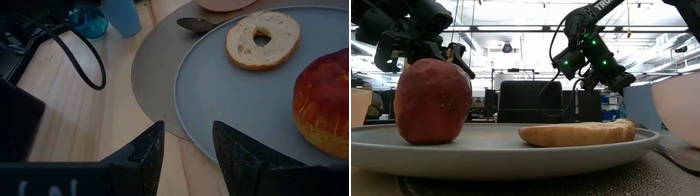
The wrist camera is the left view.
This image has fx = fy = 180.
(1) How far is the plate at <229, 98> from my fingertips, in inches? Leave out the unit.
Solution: 5.1
